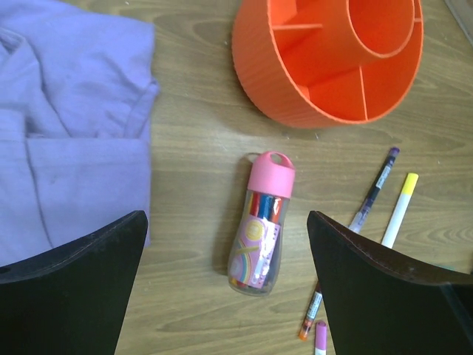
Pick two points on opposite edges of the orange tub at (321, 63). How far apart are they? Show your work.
Real size ≈ 15.8 cm
Opposite edges: (234, 63), (419, 63)
Size in pixels = 419 - 234 = 185 px
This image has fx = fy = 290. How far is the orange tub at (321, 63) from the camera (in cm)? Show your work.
Distance from the camera = focal length * real size / size in pixels = 290 * 15.8 / 185 = 24.8 cm
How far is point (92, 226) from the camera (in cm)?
20.4
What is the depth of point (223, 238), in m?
0.294
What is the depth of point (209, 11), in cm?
26.8
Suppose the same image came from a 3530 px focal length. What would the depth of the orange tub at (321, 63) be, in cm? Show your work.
Distance from the camera = focal length * real size / size in pixels = 3530 * 15.8 / 185 = 301.5 cm
